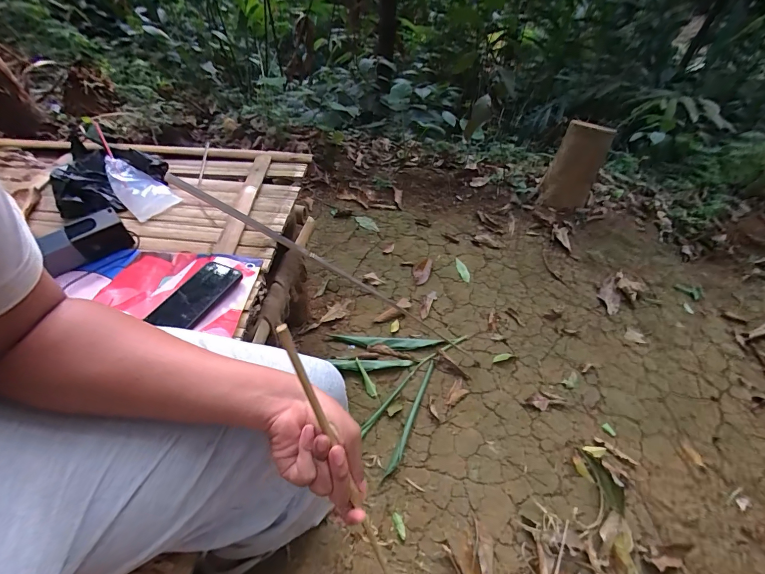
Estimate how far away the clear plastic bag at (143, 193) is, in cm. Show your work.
Endpoints: (104, 158), (164, 212)
True size ≈ 16.8 cm
Size in pixels = sqrt((164 - 104)^2 + (212 - 158)^2) = 81 px
Focal length ≈ 370 px
Depth = focal length * true size / size in pixels = 370 * 16.8 / 81 = 76.7 cm
